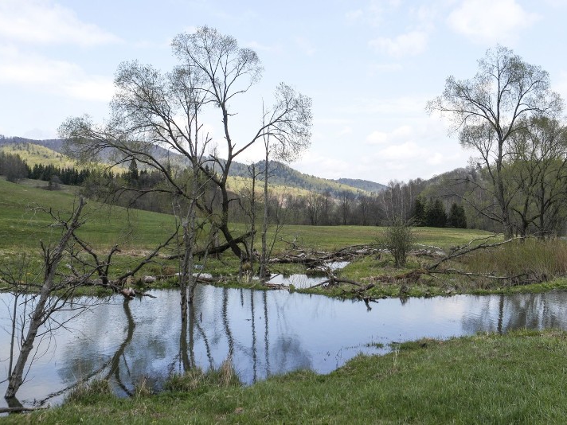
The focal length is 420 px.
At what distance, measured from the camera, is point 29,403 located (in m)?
7.74

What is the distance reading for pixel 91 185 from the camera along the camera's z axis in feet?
71.4

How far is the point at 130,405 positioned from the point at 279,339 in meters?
5.94

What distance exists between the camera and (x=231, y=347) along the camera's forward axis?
459 inches

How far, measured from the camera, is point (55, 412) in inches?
243

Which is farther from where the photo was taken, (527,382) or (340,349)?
(340,349)

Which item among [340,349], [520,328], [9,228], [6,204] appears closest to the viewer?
[340,349]

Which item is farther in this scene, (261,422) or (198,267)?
(198,267)

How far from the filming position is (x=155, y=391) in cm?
831

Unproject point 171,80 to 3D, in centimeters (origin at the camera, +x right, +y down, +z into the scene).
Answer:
(-707, -832, 2638)

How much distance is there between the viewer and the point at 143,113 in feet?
81.4

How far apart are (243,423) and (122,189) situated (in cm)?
1988

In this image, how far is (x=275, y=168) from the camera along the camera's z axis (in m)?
28.0

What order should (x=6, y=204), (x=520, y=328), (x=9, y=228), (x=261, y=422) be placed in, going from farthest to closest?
1. (x=6, y=204)
2. (x=9, y=228)
3. (x=520, y=328)
4. (x=261, y=422)

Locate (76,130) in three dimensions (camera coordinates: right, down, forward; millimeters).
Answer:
(-11082, -4357, 22177)

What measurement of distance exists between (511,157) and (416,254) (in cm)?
1217

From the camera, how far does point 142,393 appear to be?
797 cm

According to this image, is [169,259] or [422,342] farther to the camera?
[169,259]

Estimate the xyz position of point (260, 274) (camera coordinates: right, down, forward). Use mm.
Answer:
(-1341, 3489, 23769)

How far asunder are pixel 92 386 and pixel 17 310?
8135mm

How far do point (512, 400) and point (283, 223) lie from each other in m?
18.1

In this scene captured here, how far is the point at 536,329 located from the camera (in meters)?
13.0

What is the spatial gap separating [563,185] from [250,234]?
30804mm
